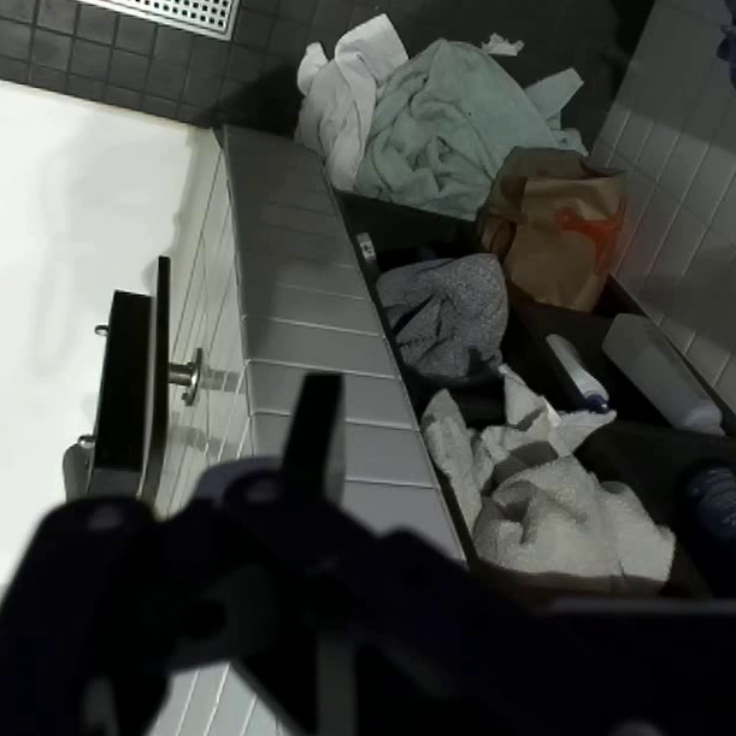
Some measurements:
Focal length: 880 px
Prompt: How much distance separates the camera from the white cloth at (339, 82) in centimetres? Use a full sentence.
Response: Relative to the camera, the white cloth at (339, 82) sits at a depth of 132cm.

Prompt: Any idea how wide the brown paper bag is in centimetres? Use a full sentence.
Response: From the image, the width of the brown paper bag is estimated at 21cm.

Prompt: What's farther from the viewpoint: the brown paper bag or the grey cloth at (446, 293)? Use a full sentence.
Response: Of the brown paper bag and the grey cloth at (446, 293), the one with the larger depth is the brown paper bag.

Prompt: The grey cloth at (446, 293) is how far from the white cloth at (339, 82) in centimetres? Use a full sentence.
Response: Measured in 3D, the distance from the white cloth at (339, 82) to the grey cloth at (446, 293) is 45cm.

